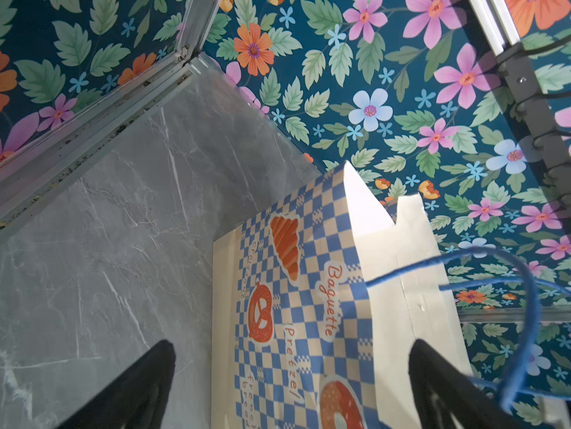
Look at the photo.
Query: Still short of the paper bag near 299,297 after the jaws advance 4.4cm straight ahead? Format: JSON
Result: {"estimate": true}
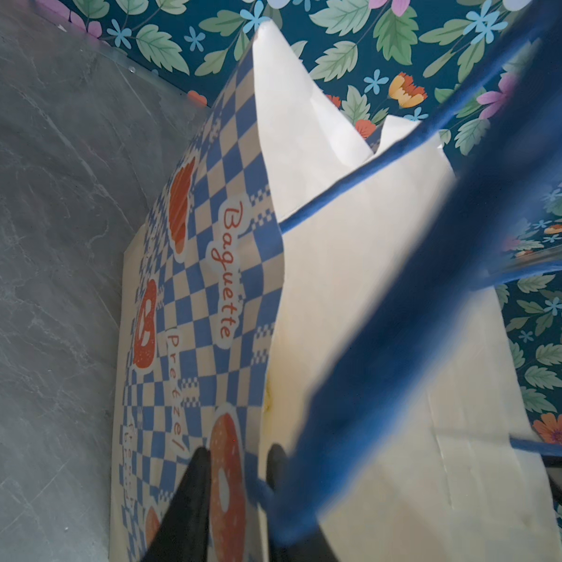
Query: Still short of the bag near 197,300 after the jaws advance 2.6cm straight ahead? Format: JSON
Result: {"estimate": true}
